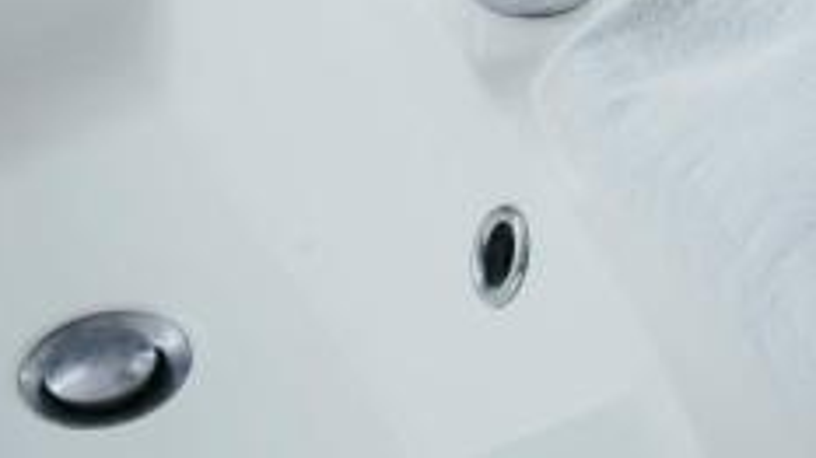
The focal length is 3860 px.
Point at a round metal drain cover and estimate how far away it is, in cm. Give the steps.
Location: (106, 368)
Opposite edges: (22, 389), (190, 347)
Span in the image = sqrt((190 - 22)**2 + (389 - 347)**2) = 173 px
Real span ~ 6.1 cm
Distance from the camera = focal length * real span / span in the image = 3860 * 6.1 / 173 = 136.1 cm
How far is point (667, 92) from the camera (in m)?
1.184
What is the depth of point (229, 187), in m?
1.398
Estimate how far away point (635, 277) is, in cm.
122.4
